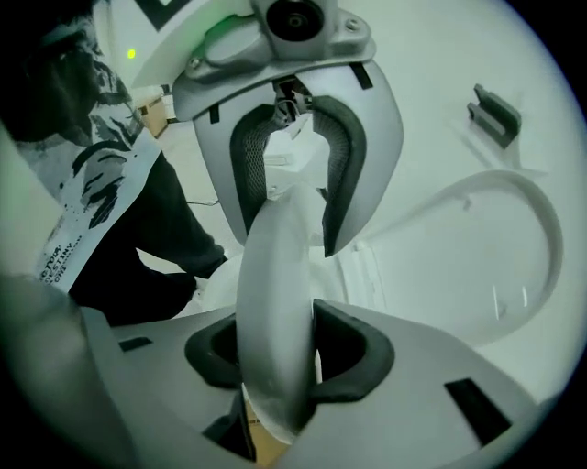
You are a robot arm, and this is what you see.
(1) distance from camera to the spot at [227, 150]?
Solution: 8.3 centimetres.
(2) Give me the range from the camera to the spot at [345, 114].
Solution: 6.4 centimetres.
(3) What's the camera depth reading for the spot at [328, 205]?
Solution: 10.1 centimetres.
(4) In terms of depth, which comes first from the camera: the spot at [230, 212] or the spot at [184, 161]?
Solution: The spot at [230, 212].
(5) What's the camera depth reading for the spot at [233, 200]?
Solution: 10.1 centimetres.
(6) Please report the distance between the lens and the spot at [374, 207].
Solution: 9.3 centimetres.
